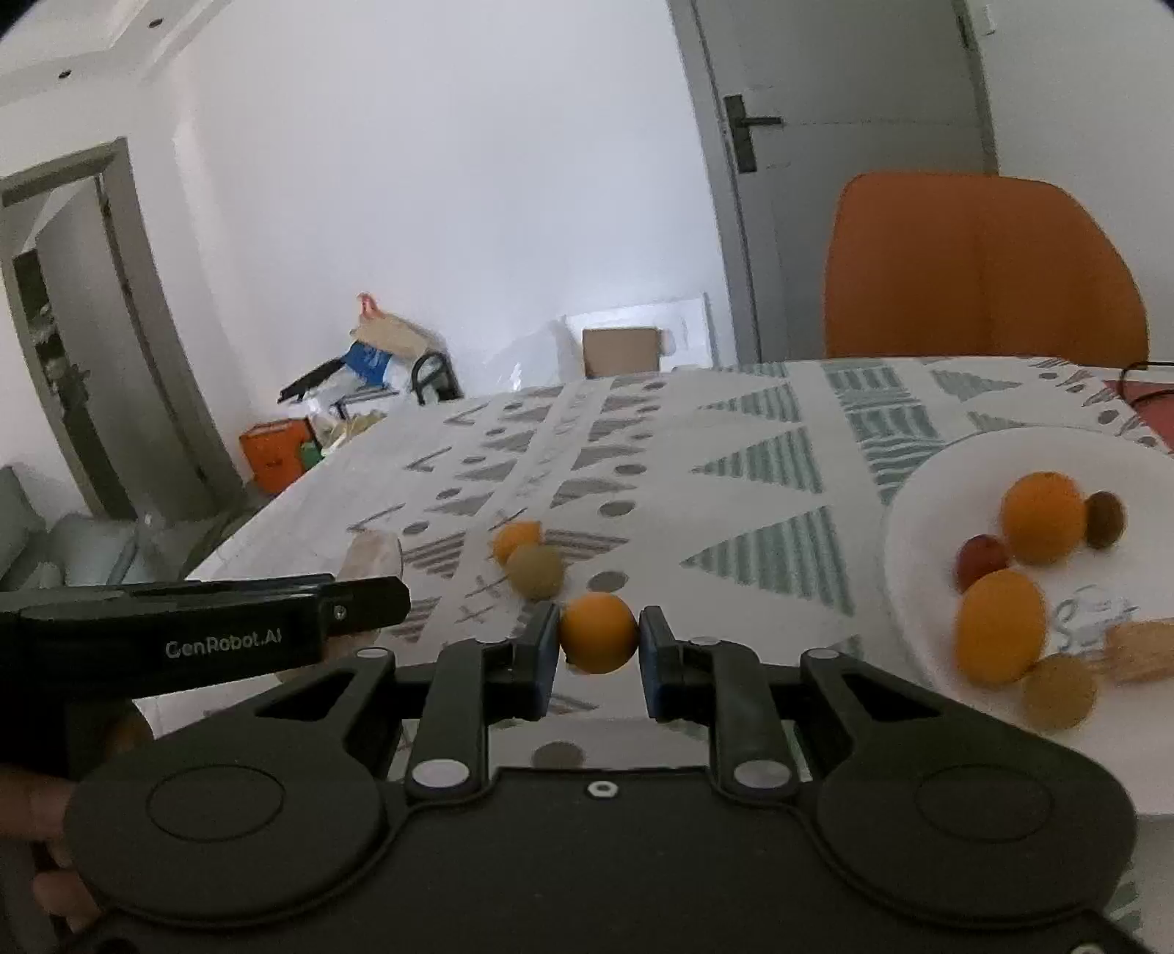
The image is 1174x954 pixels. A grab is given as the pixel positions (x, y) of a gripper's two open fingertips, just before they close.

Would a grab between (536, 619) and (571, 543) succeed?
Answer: Yes

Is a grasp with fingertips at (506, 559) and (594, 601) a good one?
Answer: No

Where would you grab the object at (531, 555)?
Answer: [[485, 611], [588, 546]]

